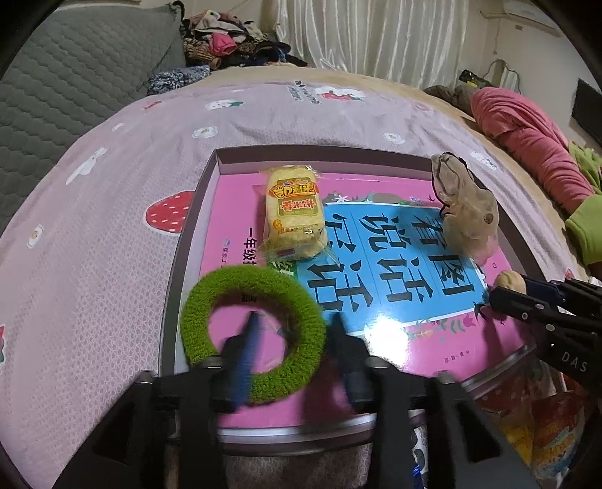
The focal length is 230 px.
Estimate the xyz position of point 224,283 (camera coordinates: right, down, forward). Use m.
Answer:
(-0.042, 0.015, 0.128)

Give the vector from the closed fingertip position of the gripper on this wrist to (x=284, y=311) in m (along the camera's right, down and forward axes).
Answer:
(-0.007, -0.004, 0.002)

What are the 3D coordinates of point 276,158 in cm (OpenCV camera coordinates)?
(-2.0, -9.6, 21.0)

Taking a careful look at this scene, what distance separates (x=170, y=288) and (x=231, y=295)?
0.128 ft

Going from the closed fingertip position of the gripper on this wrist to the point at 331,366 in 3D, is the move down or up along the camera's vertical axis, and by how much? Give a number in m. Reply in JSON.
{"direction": "down", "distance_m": 0.025}

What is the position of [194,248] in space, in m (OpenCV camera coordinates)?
(-0.068, -0.006, 0.143)

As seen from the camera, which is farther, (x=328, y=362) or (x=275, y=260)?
(x=275, y=260)

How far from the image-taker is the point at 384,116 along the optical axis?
36.5 centimetres

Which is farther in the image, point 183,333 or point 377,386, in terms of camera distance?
point 183,333

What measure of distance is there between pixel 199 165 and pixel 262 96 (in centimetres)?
29.3

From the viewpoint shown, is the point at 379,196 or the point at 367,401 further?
the point at 379,196

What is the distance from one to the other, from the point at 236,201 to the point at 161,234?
0.229ft

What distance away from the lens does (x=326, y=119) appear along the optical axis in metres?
0.315

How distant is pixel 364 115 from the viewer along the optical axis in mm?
354

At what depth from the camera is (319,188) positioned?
8.14 inches

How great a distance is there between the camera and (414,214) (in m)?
0.198

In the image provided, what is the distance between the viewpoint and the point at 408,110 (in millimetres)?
451

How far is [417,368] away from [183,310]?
13.8 cm

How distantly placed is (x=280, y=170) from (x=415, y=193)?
0.146m

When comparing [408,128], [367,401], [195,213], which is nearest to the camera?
[367,401]

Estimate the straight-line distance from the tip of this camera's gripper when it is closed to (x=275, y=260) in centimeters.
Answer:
4.3

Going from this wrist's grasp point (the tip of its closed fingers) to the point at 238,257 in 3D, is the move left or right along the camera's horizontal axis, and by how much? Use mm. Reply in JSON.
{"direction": "left", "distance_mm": 40}

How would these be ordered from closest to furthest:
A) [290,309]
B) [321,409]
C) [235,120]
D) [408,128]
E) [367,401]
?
[367,401] < [321,409] < [290,309] < [235,120] < [408,128]

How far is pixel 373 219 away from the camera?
0.614 feet

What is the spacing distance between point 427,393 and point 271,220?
0.427ft

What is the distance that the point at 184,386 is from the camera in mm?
64

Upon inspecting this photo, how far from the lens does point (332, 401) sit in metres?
0.104
